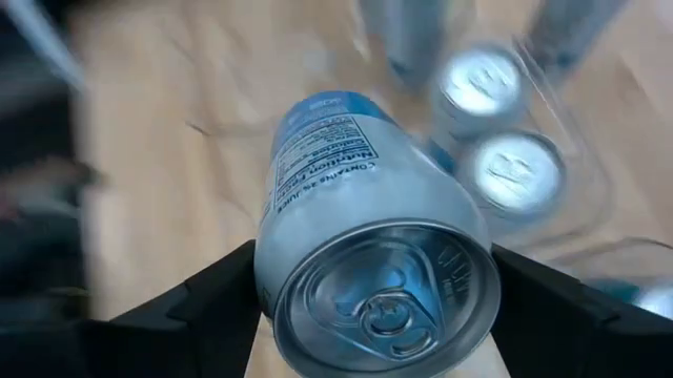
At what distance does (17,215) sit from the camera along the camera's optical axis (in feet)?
1.43

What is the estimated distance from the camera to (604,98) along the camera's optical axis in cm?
32.8

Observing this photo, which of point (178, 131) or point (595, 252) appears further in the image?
point (178, 131)

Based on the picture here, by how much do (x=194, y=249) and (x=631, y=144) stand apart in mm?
448

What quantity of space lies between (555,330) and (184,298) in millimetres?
74

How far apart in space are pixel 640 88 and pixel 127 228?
56.1 cm

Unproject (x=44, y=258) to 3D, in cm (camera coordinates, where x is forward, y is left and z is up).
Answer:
(41.0, 35.9, -8.3)

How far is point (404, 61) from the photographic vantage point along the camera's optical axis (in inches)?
12.08

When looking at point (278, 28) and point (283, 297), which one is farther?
point (278, 28)

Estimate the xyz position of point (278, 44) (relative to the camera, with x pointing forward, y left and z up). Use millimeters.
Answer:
(419, 75, 181)

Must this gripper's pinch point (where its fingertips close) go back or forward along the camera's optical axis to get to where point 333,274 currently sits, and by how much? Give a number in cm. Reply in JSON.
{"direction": "back", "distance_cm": 3.4}

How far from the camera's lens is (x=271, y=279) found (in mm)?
75

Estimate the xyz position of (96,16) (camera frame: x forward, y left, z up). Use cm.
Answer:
(49.9, 36.0, 25.9)

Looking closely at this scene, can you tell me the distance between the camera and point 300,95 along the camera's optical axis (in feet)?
1.29

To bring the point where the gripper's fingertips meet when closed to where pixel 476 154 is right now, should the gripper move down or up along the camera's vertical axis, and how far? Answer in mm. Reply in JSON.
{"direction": "up", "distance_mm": 41}

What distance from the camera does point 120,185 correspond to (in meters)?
0.41

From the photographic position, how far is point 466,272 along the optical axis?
79mm

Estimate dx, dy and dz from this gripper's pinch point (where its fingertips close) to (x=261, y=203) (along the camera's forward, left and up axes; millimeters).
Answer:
(262, 95, 5)

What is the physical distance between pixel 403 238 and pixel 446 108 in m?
0.18

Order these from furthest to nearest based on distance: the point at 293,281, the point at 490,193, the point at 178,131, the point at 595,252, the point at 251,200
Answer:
the point at 178,131
the point at 251,200
the point at 595,252
the point at 490,193
the point at 293,281

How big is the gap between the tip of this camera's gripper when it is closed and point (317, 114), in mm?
49

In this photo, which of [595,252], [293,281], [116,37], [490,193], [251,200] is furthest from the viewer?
[116,37]

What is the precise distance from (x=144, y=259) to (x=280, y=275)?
0.38 meters

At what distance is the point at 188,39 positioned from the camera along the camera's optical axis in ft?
1.48

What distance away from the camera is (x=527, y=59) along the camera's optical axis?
1.044 feet

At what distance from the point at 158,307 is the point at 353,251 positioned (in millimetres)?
39

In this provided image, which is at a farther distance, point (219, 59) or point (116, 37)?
point (116, 37)
